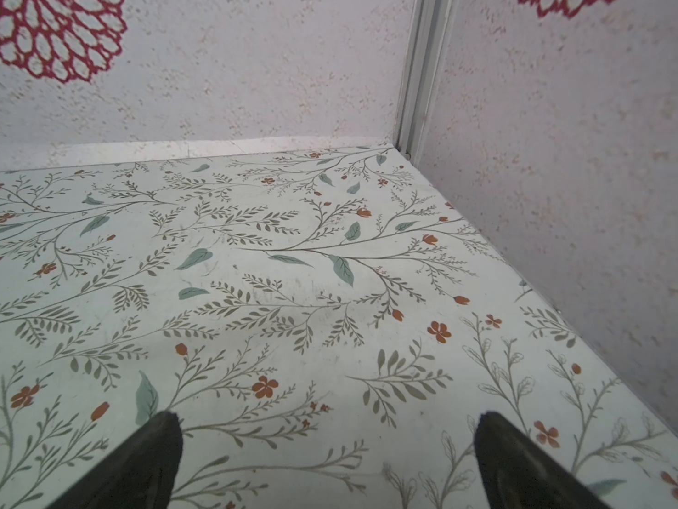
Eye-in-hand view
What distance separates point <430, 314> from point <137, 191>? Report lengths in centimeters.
33.4

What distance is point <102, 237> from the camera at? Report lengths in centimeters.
28.1

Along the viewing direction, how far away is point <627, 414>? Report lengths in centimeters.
19.2

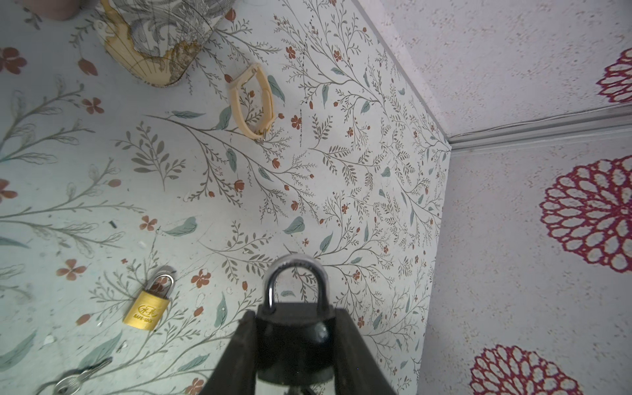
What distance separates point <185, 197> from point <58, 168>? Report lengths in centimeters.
8.5

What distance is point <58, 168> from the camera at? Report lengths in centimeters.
15.8

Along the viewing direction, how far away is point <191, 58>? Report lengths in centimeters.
18.7

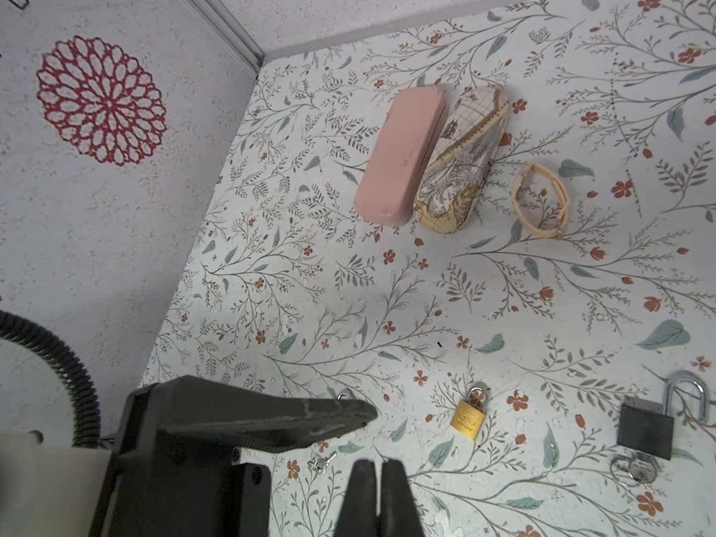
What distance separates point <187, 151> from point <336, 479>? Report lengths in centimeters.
60.6

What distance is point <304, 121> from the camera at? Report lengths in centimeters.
58.7

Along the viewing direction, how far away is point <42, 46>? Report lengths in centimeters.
52.4

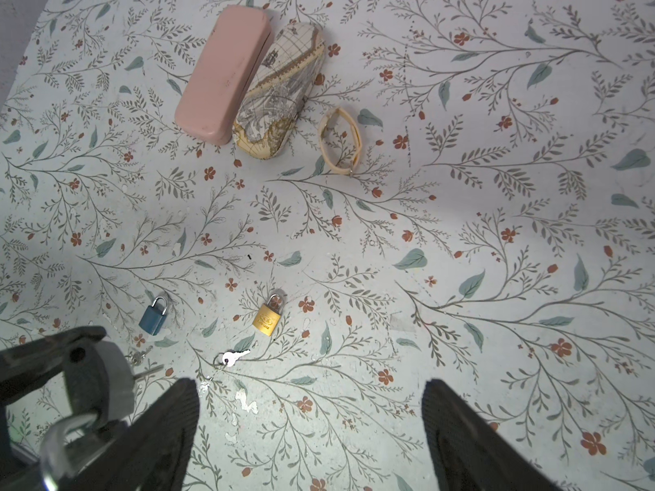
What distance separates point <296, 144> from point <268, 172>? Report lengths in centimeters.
4.7

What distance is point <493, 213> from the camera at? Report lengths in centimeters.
29.3

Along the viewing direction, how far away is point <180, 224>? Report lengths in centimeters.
33.8

